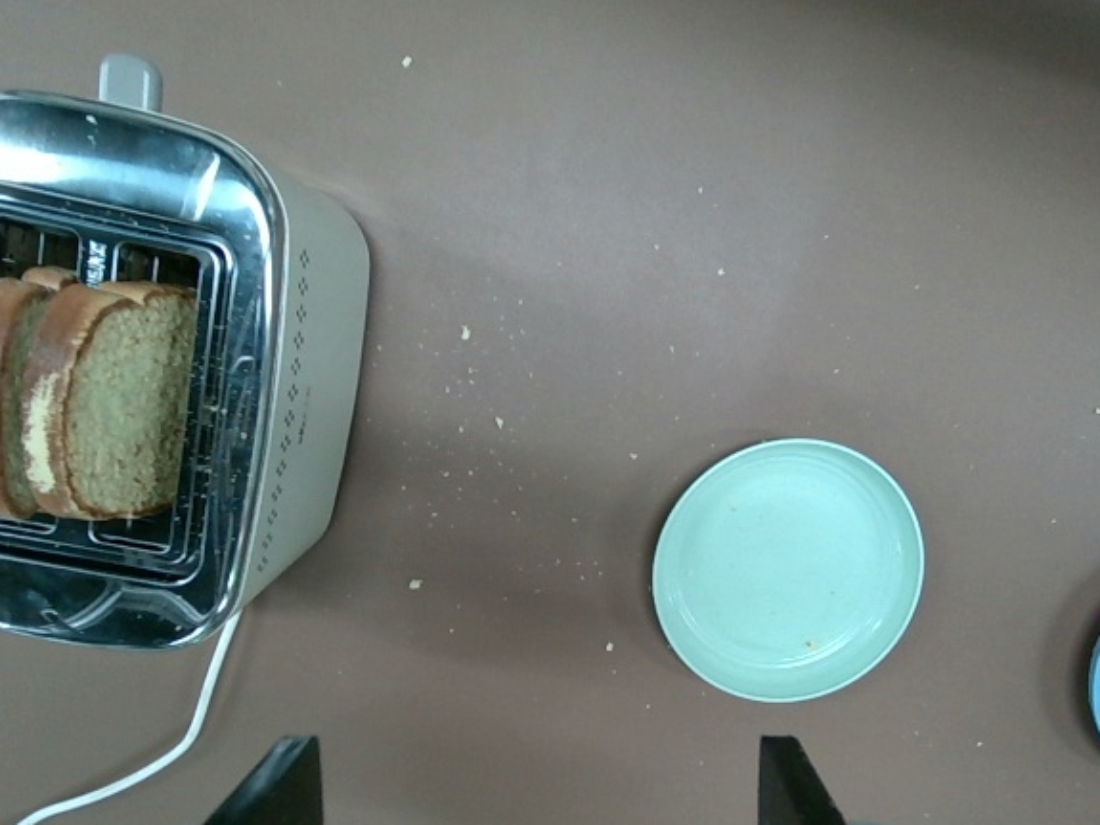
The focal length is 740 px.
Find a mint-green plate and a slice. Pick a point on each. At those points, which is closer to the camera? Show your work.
Mint-green plate: at (789, 554), depth: about 54.9 cm
Slice: at (110, 368), depth: about 30.8 cm
Depths: 30.8 < 54.9
Closer: slice
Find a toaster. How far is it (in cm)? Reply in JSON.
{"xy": [110, 190], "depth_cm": 31.6}
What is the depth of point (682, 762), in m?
0.583
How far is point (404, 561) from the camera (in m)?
0.541
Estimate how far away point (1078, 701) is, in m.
0.588
